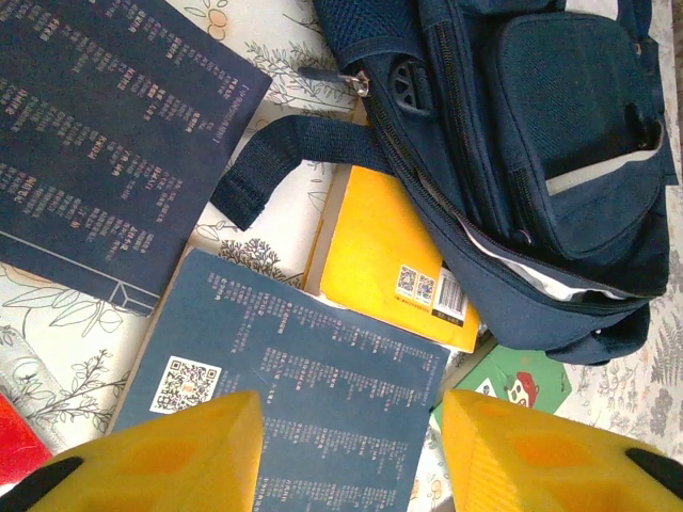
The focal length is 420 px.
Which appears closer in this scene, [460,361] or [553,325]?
[553,325]

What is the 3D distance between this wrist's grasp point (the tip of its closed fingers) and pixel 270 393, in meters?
0.128

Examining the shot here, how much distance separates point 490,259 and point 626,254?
16.4 centimetres

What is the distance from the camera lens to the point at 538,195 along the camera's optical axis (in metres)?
0.236

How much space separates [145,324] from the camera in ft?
0.621

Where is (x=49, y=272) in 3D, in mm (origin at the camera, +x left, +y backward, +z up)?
(118, -164, -6)

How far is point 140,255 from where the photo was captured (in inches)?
7.15

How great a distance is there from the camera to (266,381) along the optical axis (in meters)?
0.209

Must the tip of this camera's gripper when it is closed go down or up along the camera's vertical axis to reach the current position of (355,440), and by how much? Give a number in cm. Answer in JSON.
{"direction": "down", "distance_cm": 7.2}

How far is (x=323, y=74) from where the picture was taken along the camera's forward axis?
0.790ft

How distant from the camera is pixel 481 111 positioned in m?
0.236

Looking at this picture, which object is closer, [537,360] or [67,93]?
[67,93]

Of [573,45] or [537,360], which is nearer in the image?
[573,45]

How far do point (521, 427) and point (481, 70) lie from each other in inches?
8.46

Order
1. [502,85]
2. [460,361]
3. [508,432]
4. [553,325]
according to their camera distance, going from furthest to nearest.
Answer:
1. [460,361]
2. [553,325]
3. [502,85]
4. [508,432]

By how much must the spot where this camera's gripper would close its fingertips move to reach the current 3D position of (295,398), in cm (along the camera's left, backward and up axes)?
(2.8, -12.4, -4.0)

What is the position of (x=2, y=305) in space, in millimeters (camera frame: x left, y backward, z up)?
(133, -160, -19)

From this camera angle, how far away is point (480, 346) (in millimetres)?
315

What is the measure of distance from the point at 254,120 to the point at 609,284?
259mm

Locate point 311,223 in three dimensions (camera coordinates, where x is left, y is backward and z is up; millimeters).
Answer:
(20, -241, 19)

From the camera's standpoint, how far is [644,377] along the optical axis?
49.3cm

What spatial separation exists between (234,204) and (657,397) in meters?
0.579

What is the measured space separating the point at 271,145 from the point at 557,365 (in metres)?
0.298

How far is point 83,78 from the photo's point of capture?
0.559ft

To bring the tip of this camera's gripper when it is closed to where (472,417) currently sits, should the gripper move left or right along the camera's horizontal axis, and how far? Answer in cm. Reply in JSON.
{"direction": "right", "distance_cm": 2.1}

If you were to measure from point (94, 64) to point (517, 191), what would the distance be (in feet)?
0.724

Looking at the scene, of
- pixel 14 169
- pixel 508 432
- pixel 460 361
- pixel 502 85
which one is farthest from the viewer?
pixel 460 361
